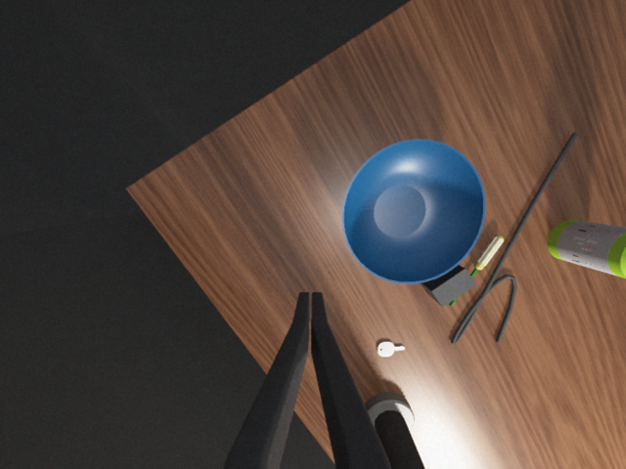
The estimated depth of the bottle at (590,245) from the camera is 34 cm.
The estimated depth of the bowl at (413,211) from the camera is 38 cm.
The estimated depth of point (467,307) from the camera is 42 cm.
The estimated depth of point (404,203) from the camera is 37 cm.
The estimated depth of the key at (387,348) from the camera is 42 cm.
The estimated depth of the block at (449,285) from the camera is 36 cm.
